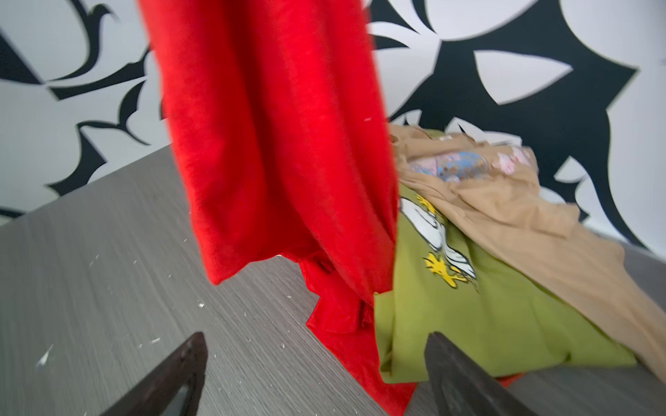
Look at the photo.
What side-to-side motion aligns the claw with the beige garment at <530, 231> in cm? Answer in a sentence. The left/right gap between the gripper fingers and the beige garment measures 25.0 centimeters to the right.
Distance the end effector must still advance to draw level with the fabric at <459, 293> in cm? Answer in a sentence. Counting only the direction the gripper points, the fabric at <459, 293> is ahead of the jaw tips by 9.0 centimeters.
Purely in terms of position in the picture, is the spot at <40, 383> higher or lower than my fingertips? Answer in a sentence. The spot at <40, 383> is lower in the picture.
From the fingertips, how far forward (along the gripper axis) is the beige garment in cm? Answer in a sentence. The axial distance from the jaws to the beige garment is 16.7 centimeters.
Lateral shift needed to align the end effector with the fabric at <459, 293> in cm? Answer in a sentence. Laterally, the fabric at <459, 293> lies away from the gripper tips by 12.7 centimeters to the right.
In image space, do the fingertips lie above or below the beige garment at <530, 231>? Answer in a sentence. The fingertips appear below the beige garment at <530, 231> in the image.
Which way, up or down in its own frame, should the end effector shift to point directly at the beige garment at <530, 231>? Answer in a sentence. For pointing at the beige garment at <530, 231>, the required vertical shift in the gripper's frame is down.
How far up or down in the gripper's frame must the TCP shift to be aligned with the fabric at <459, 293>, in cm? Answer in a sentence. In the gripper's frame, the vertical correction needed to align with the fabric at <459, 293> is 6.8 centimeters down.
